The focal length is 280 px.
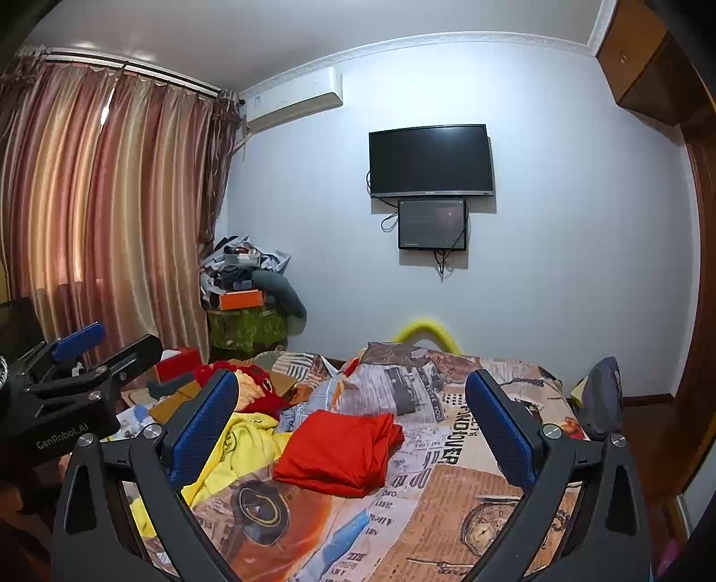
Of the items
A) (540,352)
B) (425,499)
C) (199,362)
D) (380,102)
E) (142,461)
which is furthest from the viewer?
(380,102)

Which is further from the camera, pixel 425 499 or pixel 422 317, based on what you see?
pixel 422 317

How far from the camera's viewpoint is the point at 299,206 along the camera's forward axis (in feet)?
6.180

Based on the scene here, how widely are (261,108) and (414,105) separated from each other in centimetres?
117.9

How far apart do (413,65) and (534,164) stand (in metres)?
1.043

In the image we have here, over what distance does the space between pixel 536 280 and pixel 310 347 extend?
160.4cm

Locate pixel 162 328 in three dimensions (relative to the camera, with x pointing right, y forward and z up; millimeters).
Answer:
(-1317, 1606, -230)

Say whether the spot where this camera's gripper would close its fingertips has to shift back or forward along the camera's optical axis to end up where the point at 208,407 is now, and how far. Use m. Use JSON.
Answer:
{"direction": "back", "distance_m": 0.036}

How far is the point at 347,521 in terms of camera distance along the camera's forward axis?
1.192 feet

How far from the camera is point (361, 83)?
152.4 cm

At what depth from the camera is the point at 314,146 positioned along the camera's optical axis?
1.757 meters

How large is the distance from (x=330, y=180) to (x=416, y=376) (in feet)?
4.713

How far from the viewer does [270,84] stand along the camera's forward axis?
1.768 m

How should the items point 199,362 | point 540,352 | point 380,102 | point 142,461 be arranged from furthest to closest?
point 380,102 → point 540,352 → point 199,362 → point 142,461

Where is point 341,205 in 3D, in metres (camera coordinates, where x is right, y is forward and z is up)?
(-0.054, 1.749, 0.597)

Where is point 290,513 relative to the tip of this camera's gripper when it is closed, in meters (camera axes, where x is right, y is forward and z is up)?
(-0.109, 0.248, -0.358)

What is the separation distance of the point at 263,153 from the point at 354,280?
129.7 cm

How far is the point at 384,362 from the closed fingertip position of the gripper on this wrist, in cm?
75.8

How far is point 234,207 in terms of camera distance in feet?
7.047

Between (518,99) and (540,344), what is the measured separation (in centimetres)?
152.4

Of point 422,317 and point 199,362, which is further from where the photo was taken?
point 422,317

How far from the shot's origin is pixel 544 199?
1.212 meters

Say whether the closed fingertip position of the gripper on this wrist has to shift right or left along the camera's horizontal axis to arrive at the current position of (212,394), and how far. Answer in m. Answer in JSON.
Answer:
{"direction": "left", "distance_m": 0.058}

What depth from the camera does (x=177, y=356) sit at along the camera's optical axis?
109.3cm

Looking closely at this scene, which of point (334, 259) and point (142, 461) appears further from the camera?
point (334, 259)

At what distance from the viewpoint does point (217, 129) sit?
5.902ft

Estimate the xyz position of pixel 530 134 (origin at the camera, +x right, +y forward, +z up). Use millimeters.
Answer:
(1069, 1163, 956)
